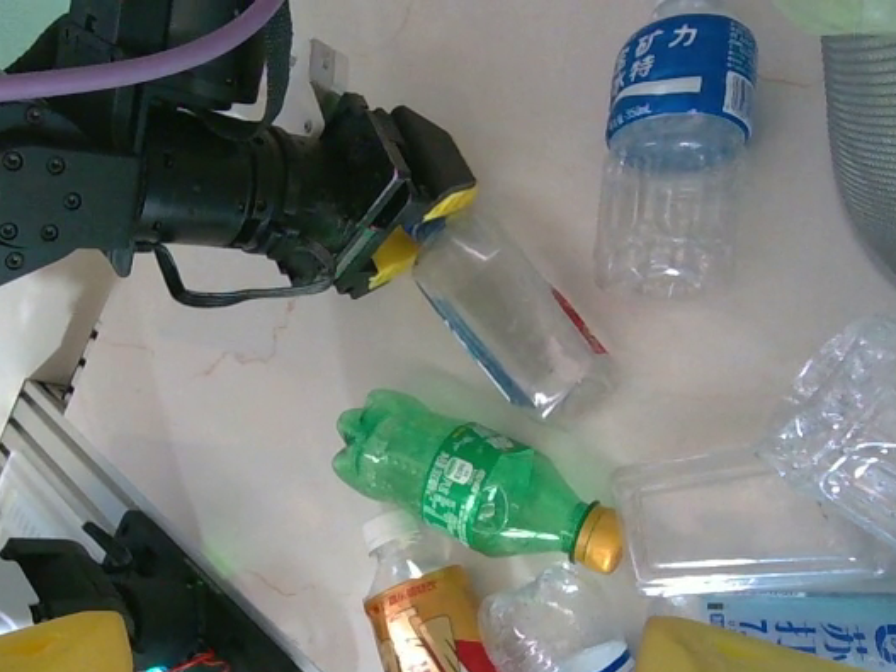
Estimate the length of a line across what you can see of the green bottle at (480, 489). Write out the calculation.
Physical size ~ 5.5 cm
Endpoints: (457, 536), (506, 437)
Size in the image = sqrt((506 - 457)**2 + (536 - 437)**2) = 110 px
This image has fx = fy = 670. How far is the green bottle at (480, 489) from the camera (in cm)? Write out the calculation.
Depth = focal length * physical size / size in the image = 670 * 5.5 / 110 = 33.5 cm
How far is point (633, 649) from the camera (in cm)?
30.2
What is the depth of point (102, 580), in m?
0.400
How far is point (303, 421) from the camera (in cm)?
46.0
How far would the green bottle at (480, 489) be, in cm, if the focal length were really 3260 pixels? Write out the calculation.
Depth = focal length * physical size / size in the image = 3260 * 5.5 / 110 = 163.0 cm
